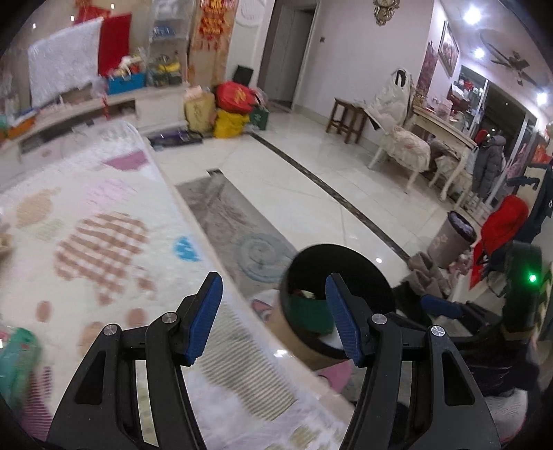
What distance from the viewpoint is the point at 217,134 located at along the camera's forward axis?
1637 mm

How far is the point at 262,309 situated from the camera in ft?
1.63

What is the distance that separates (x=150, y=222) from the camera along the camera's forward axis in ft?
0.74

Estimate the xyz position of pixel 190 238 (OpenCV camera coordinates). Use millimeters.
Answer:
(-91, 13, 222)

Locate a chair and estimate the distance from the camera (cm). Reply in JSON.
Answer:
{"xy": [397, 138], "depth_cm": 144.7}

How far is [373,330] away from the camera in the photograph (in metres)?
0.07

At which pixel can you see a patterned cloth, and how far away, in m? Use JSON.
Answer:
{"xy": [98, 218], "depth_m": 0.208}

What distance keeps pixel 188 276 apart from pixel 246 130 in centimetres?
191.6

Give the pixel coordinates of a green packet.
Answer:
(16,360)

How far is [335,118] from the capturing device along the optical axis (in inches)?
95.08

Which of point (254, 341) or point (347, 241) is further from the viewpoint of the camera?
point (347, 241)

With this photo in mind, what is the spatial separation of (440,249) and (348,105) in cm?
181.3

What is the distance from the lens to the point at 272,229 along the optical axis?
0.97m

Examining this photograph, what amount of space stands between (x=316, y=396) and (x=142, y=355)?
0.14 m

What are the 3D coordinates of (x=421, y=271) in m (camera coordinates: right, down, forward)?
(0.716, 0.218, 0.840)

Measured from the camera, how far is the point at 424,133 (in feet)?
7.70

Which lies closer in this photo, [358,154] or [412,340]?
[412,340]

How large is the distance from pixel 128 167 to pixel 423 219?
1765mm

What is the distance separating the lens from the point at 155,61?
1.07 meters

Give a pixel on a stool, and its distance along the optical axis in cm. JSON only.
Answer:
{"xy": [346, 118], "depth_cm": 230.6}
